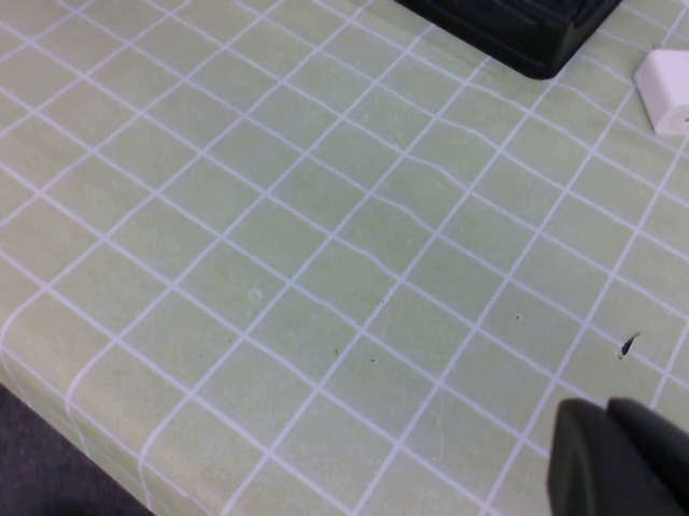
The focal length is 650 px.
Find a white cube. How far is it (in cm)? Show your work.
Pixel: (661, 80)
Edge pixels: (661, 49), (661, 133)
Apparent size = 133 - 49 = 84 px
Physical size ≈ 5.9 cm
Depth = focal length * physical size / apparent size = 650 * 5.9 / 84 = 45.7 cm
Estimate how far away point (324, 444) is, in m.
0.318
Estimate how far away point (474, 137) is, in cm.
43.2
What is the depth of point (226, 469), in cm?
30.7
